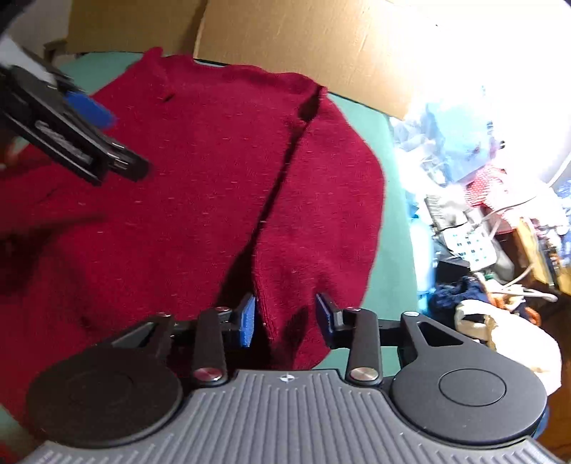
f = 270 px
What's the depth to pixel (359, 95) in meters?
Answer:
0.425 m.
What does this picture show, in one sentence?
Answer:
Black robot grippers are working around a dark red piece of clothing laid on a green surface.
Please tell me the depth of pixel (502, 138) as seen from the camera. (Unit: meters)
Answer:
0.470 m.
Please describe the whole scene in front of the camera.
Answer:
A dark red garment is spread out on a green surface, with black gripper fingers with blue parts reaching in from the bottom and the left. Brown cardboard stands along the back. A jumble of cloths, plastic and other small items sits off to the right.
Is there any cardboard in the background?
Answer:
Yes, there is.
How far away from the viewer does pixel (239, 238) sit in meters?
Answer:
0.183 m.
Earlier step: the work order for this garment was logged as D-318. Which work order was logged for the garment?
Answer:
D-318
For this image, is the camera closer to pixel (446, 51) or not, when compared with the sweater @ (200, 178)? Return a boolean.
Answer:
False
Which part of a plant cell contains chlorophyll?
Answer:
The chloroplast
